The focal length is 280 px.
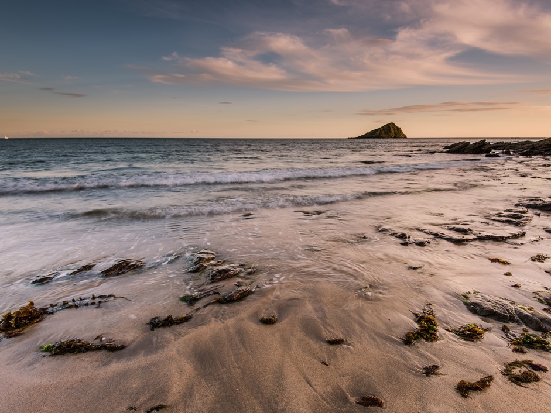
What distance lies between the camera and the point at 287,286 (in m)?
4.42

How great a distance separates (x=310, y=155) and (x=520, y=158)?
24968mm

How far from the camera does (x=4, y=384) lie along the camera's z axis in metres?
2.96

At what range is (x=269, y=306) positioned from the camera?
392 centimetres

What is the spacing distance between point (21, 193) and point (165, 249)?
11.7m

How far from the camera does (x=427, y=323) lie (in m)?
3.22

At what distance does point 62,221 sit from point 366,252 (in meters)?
8.69

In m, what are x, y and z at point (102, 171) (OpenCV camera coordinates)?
(-12.42, -2.55, 22.31)

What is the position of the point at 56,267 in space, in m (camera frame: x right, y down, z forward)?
(-4.02, 1.14, 5.74)

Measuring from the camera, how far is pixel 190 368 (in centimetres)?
288

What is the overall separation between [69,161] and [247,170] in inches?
787

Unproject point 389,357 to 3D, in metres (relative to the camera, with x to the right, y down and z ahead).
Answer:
(1.19, 1.57, 2.78)

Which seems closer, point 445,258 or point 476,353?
point 476,353

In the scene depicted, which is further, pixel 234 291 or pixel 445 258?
pixel 445 258

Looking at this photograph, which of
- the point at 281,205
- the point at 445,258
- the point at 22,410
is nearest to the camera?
the point at 22,410

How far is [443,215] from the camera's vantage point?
8.00 m

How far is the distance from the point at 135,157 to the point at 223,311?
35.4 metres

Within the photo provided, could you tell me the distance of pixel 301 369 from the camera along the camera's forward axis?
2729 mm

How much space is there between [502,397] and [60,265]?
6.99 metres

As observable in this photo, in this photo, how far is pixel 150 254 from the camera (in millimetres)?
6142

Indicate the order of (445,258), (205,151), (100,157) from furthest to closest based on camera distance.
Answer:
(205,151), (100,157), (445,258)

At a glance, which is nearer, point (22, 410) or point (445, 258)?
point (22, 410)

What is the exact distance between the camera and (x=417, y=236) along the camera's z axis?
20.6 ft
